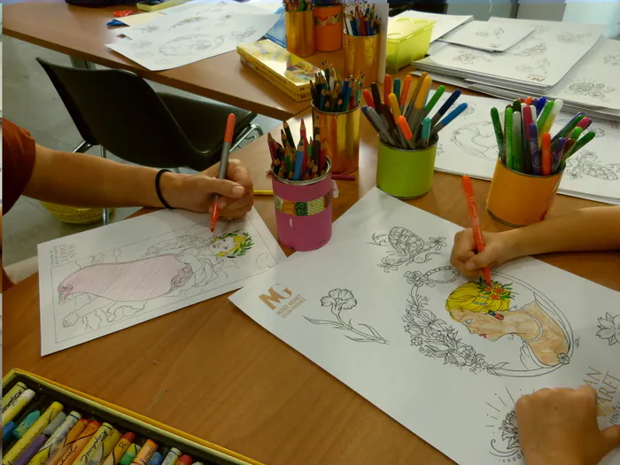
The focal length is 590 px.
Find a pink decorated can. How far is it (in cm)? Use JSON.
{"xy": [304, 211], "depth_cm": 67.1}
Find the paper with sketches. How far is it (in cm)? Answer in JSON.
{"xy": [143, 272], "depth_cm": 69.5}
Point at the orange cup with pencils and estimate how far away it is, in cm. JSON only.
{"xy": [521, 196], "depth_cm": 69.7}
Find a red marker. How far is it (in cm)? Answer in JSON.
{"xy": [223, 166], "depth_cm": 75.6}
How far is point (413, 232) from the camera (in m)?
0.72
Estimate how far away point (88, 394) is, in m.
0.57
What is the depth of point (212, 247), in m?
0.72
